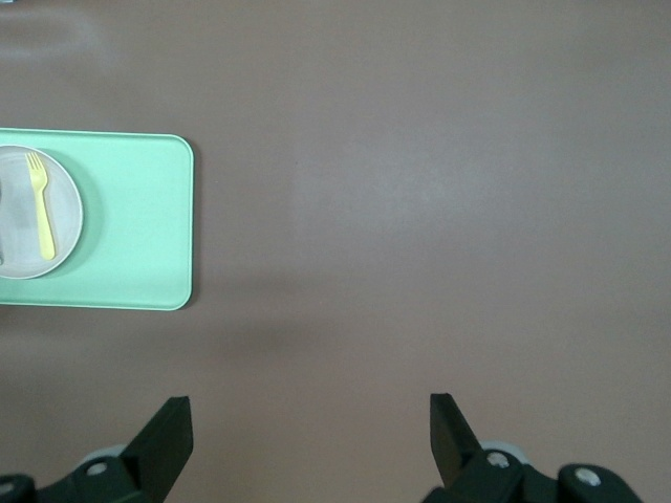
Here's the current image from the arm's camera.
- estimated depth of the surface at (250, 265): 62.3 cm
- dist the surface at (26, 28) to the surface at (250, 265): 48.1 cm
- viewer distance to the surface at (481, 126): 60.7 cm
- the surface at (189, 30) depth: 59.8 cm
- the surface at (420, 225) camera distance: 61.8 cm
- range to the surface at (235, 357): 63.3 cm
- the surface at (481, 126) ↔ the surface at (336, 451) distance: 55.3 cm
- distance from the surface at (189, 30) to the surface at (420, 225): 45.2 cm
